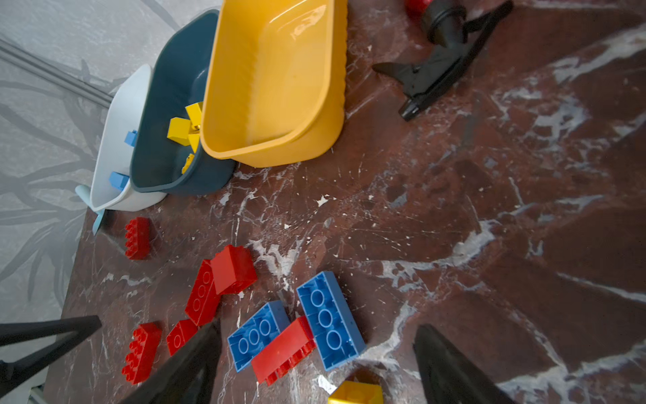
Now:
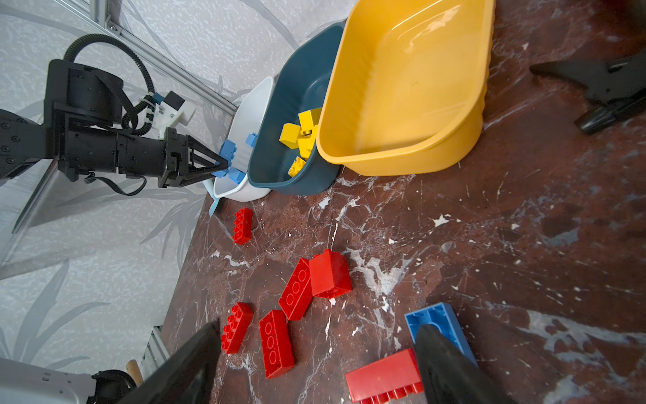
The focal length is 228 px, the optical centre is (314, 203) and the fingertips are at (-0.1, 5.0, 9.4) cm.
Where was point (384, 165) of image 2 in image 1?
[270, 156]
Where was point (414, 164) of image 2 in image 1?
[293, 152]
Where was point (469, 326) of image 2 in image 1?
[347, 284]
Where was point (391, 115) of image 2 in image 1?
[278, 107]
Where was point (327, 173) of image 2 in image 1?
[221, 168]
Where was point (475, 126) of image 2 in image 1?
[335, 115]
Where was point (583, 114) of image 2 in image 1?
[403, 105]
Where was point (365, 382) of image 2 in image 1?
[269, 360]
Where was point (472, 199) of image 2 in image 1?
[342, 179]
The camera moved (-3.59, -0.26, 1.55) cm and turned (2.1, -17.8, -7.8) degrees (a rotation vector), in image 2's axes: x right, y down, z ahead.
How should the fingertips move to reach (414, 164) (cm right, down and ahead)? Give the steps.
Same point in image 1: (293, 152)
Lens distortion: small
Corrected for the turn = (293, 152) rotated by (-2.1, 17.8, 7.8) degrees = (371, 162)
Parallax in x = 371 - 414 = -43 px
Pixels from centre = 371 - 314 = 57 px
Depth = (focal length · move right - pixels from centre · move ahead) / parallax = (228 · (-3.59) - 57 · 1.55) / (-43) = (-818.52 - 88.35) / (-43) = -906.87 / (-43) = 21.1 cm
Right of the camera ≈ 9.3 cm
Down from the camera ≈ -3.4 cm
Offset = (right, down, depth) - fingertips = (9.3, -3.4, 21.1) - (-0.1, 5.0, 9.4) = (9.4, -8.4, 11.7) cm
Between the fingers? no
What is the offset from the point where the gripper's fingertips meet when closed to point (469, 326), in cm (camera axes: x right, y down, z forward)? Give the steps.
Same point in image 1: (347, 284)
Lens distortion: small
Corrected for the turn = (347, 284) rotated by (-2.1, 17.8, 7.8) degrees = (412, 311)
Parallax in x = 412 - 469 = -57 px
Pixels from centre = 412 - 314 = 98 px
Depth = (focal length · move right - pixels from centre · move ahead) / parallax = (228 · (-3.59) - 98 · 1.55) / (-57) = (-818.52 - 151.9) / (-57) = -970.42 / (-57) = 17.0 cm
Right of the camera ≈ 11.6 cm
Down from the camera ≈ 8.6 cm
Offset = (right, down, depth) - fingertips = (11.6, 8.6, 17.0) - (-0.1, 5.0, 9.4) = (11.7, 3.6, 7.6) cm
Between the fingers? no
